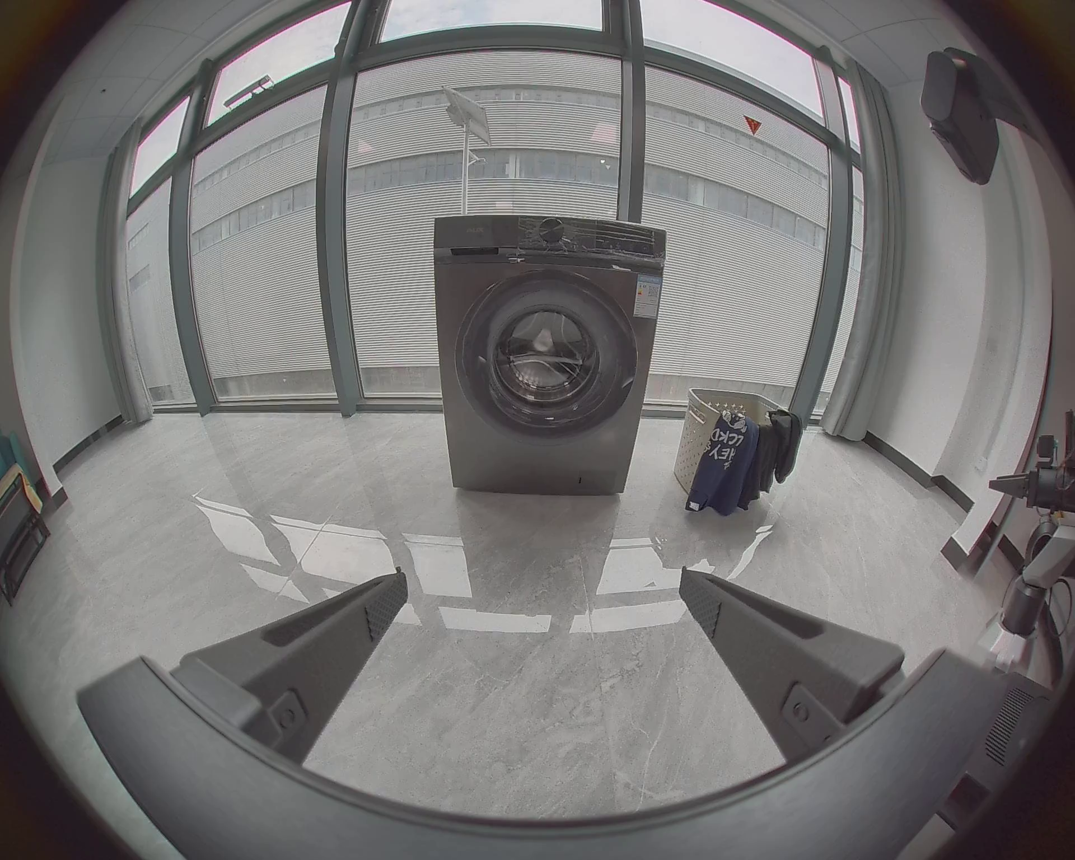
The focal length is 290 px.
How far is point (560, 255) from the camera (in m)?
0.642
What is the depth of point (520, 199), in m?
1.163
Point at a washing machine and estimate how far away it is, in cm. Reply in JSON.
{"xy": [546, 305], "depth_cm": 71.0}
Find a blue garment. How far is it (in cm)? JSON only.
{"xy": [729, 452], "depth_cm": 81.1}
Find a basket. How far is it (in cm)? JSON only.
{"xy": [744, 404], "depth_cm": 103.7}
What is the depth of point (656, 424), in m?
1.549
